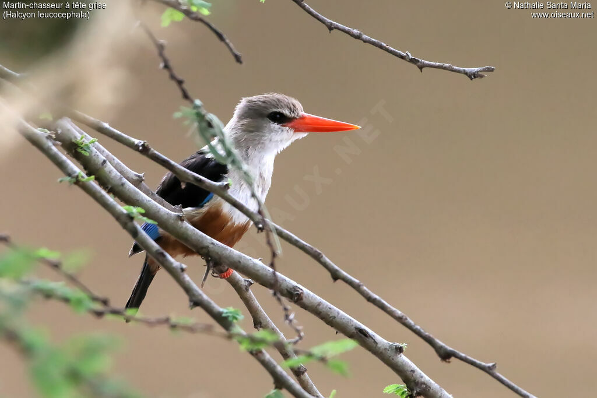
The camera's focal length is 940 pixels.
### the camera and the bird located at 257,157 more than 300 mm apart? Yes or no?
yes

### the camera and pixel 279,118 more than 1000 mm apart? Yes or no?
no

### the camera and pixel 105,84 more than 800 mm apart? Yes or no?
no

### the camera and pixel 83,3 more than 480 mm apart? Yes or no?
no

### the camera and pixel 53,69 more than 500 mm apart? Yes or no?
no

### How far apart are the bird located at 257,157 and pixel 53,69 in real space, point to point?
about 29 cm

